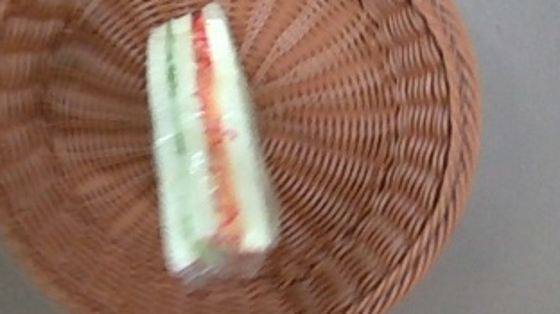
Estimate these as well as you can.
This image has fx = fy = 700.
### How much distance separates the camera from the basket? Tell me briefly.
It's about 41.1 cm away.

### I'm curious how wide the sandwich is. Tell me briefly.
5.6 cm, roughly.

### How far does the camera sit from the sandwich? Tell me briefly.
Close to 35.4 cm.

